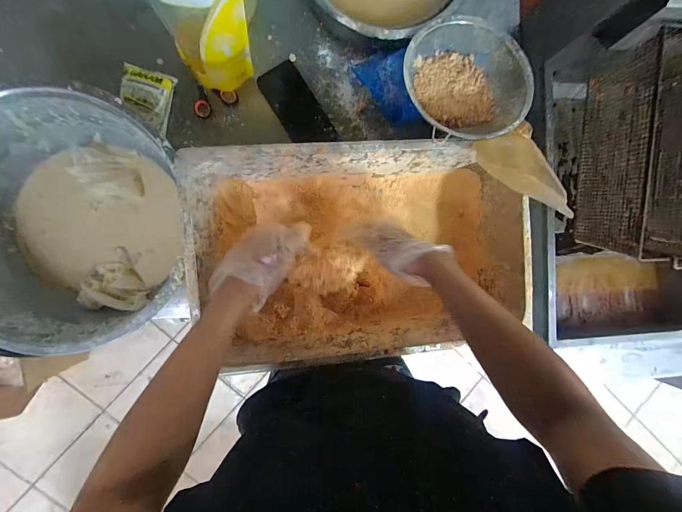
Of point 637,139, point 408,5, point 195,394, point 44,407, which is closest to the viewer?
point 195,394

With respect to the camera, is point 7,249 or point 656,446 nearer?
point 7,249

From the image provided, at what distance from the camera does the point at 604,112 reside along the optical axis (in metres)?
0.575

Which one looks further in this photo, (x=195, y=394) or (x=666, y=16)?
(x=666, y=16)

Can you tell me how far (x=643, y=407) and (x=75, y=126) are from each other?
7.942ft

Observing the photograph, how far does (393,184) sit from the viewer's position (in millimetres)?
621

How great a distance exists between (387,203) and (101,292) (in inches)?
20.96

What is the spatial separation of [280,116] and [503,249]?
479 mm

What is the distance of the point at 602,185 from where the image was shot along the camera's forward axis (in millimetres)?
591

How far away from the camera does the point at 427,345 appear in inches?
19.66

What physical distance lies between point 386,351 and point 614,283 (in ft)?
1.959

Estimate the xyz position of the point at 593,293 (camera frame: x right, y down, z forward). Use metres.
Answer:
(0.571, 0.086, 0.710)

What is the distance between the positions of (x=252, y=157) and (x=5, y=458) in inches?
73.06

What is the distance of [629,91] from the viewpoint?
0.535 m

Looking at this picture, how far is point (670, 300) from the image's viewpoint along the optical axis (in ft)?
2.259

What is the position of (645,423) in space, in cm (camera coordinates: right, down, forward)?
(154.9, 85.3, 158.7)

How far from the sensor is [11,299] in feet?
1.687

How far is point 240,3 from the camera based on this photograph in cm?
43.8

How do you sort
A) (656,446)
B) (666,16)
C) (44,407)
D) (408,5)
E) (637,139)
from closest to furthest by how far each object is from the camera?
(666,16) → (637,139) → (408,5) → (44,407) → (656,446)

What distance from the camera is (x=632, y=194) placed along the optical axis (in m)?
0.547

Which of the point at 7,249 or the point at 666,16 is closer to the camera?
the point at 666,16

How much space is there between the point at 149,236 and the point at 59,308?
18.6 centimetres

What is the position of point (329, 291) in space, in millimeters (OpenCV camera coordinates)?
(-19, 63, 562)
